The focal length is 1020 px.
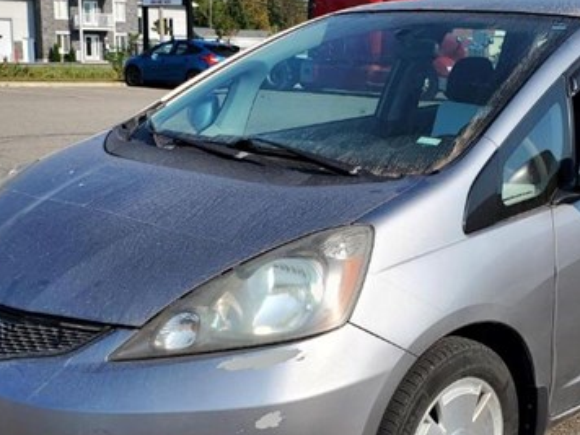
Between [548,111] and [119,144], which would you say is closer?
[548,111]

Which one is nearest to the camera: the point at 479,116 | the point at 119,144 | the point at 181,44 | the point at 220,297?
the point at 220,297

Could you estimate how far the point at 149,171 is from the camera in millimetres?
3449

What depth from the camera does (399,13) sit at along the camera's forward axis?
424 cm

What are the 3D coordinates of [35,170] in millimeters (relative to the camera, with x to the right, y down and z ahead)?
(-893, -162, 3748)

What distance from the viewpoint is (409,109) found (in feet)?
11.6

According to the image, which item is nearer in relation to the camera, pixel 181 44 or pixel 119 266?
pixel 119 266

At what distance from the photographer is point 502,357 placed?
3138mm

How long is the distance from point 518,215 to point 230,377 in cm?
109

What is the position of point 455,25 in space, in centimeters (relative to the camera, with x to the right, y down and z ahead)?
(63, -73, 390)

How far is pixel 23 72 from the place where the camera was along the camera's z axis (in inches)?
1528

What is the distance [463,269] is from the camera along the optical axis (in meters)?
2.89

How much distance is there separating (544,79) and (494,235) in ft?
2.14

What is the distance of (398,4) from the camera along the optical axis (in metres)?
4.42

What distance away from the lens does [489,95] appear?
336 centimetres

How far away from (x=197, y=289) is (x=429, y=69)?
1480 millimetres

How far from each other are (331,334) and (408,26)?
71.6 inches

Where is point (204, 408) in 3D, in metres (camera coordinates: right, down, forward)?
(-0.21, 0.47, 2.55)

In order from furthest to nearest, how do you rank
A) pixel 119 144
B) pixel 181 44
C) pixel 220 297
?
1. pixel 181 44
2. pixel 119 144
3. pixel 220 297

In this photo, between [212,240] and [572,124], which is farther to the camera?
[572,124]

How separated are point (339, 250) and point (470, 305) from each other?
0.43 meters

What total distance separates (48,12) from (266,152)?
7305 cm

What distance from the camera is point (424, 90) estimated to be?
143 inches
